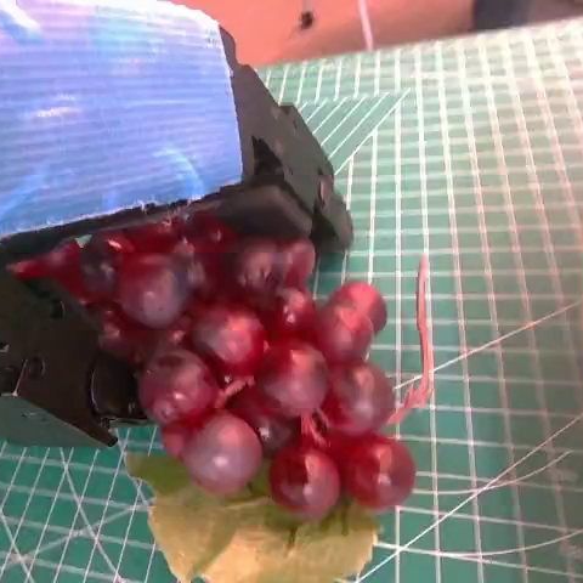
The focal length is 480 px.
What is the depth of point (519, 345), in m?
0.143
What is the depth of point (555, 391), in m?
0.133
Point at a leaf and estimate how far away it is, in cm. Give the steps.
Location: (256, 547)
Edge pixels: (149, 514), (374, 547)
Apparent size = √((374 − 149)² + (547 − 514)²) = 227 px
Physical size ≈ 6.0 cm
Distance = focal length × physical size / apparent size = 480 × 6.0 / 227 = 12.7 cm
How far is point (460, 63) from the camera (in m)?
0.229
